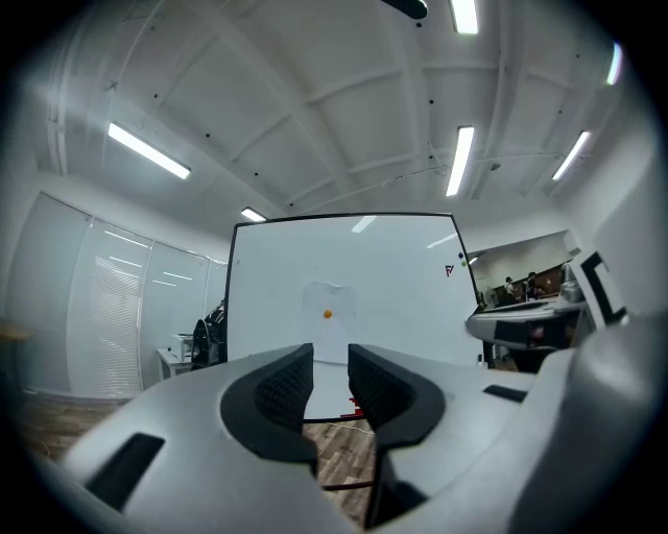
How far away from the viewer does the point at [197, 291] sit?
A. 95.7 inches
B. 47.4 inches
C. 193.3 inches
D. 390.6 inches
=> A
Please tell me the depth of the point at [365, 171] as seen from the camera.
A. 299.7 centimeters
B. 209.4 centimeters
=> A
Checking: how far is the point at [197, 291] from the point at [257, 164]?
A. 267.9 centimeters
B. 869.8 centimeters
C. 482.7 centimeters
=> A
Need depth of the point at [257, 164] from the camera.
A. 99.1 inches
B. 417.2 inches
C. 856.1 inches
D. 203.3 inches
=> A
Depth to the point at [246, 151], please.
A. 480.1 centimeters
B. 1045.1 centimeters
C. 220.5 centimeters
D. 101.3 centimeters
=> C
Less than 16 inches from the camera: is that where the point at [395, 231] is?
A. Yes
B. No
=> B
